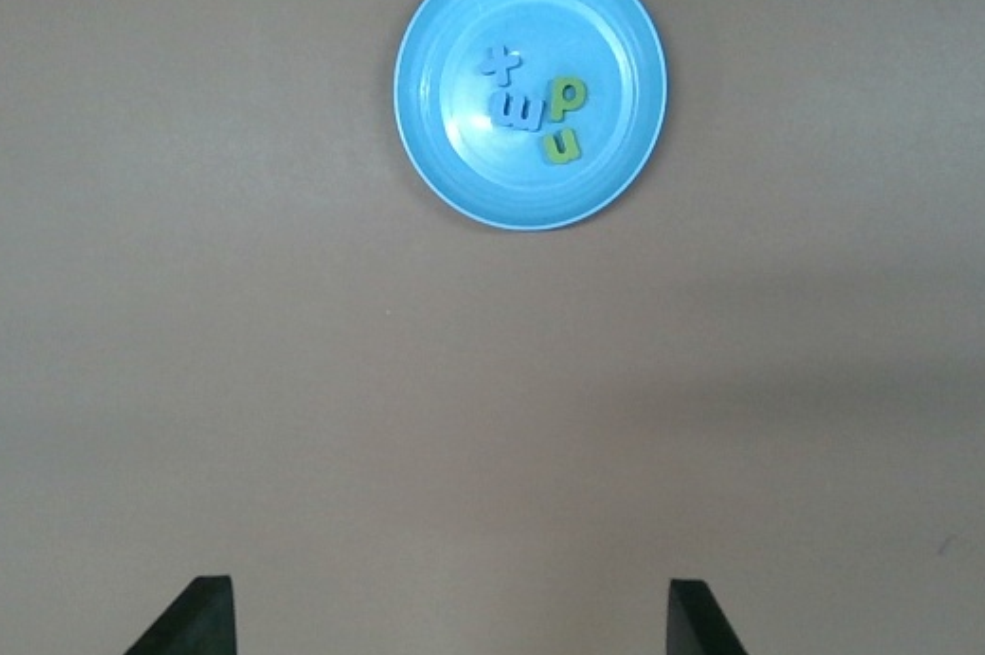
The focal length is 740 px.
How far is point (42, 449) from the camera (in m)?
0.639
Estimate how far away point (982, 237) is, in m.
0.555
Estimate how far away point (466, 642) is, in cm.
64.8
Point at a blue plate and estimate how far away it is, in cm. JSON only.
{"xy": [531, 74], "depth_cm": 54.9}
